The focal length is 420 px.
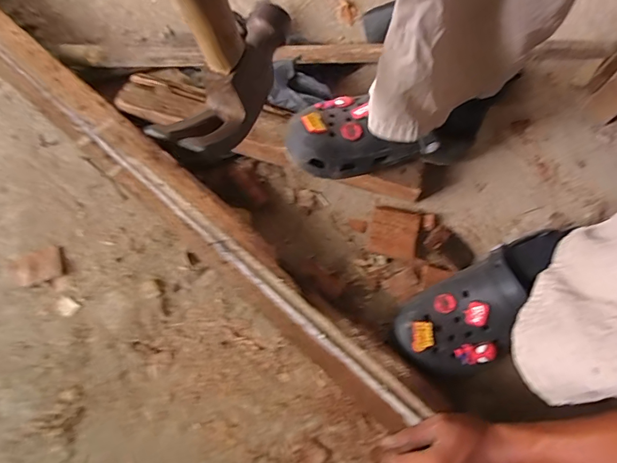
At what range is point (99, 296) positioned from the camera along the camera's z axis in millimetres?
530

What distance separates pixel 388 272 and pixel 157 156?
1.040 feet

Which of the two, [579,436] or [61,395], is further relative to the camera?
[61,395]

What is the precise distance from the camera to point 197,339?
51.5cm

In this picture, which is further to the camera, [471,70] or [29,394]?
[29,394]

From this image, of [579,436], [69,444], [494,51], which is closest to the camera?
[579,436]

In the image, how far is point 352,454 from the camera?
471mm

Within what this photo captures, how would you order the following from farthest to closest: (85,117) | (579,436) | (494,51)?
(85,117) > (494,51) > (579,436)

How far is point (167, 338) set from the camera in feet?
1.693

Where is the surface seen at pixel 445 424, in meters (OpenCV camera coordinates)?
(0.134, 0.188, 0.406)

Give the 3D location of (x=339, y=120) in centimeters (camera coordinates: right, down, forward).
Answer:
(3.6, -12.5, 47.7)

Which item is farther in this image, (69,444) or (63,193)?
(63,193)

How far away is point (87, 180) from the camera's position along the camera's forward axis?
0.571 meters

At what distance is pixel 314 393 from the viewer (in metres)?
0.491

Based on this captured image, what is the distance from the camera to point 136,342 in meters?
0.515

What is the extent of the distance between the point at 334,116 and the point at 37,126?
1.343ft

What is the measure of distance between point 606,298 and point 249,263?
34.0 cm

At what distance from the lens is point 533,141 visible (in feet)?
1.901

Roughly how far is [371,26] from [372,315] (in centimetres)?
41.6

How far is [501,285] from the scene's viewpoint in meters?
0.441

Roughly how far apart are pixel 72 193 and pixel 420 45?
0.474 m

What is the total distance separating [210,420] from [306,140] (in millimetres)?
329

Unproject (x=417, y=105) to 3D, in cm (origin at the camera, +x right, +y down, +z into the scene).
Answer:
(9.3, -10.7, 35.5)
